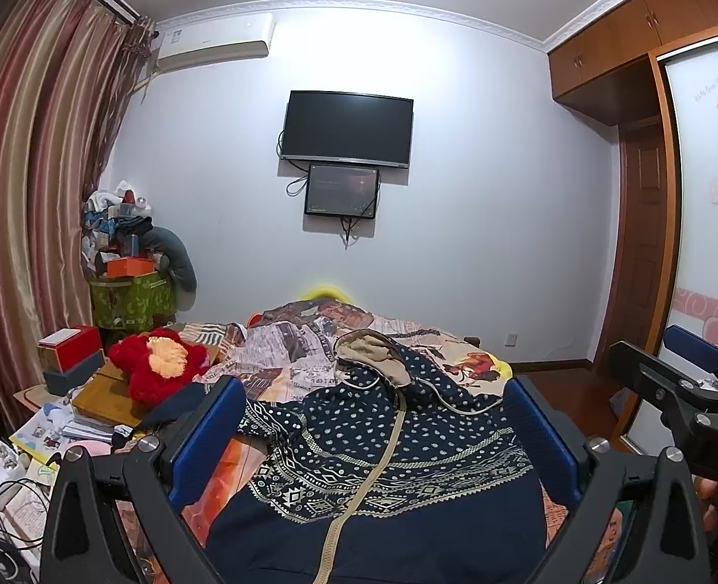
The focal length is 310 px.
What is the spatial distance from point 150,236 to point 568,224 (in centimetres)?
264.4

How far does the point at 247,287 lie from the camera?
5.918 ft

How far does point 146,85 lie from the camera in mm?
1471

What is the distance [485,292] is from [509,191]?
66.6 cm

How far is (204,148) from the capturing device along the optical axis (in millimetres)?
1610

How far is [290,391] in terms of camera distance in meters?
0.680

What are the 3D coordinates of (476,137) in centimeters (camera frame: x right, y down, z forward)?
(71.5, -95.2, 164.3)

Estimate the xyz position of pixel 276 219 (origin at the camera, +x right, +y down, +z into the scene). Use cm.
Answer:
(-48.1, -41.8, 172.9)

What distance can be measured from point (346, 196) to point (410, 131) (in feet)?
1.738

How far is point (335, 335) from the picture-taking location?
0.950 metres

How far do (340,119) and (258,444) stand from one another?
163.8 centimetres

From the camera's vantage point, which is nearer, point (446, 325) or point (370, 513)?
point (370, 513)

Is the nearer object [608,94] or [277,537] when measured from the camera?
[277,537]

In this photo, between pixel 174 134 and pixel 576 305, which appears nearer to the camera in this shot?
pixel 174 134

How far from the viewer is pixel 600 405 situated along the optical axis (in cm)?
141.4

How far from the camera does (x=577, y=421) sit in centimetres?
130.6

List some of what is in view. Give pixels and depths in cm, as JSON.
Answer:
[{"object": "red plush toy", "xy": [159, 363], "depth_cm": 63.7}, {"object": "navy patterned hooded garment", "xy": [373, 459], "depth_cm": 43.9}, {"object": "wall-mounted TV", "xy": [347, 129], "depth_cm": 157.2}]

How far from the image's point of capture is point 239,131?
1600 millimetres
